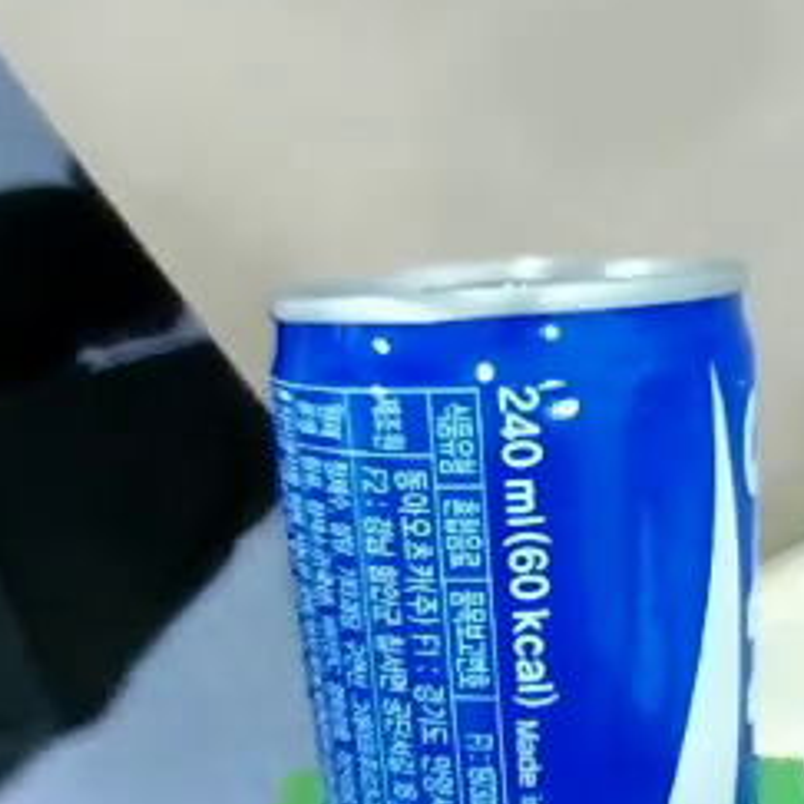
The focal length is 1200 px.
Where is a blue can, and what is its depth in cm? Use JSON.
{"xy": [521, 484], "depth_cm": 10.7}
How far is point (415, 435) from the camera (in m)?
0.108
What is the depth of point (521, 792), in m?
0.114
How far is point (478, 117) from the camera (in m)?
0.461
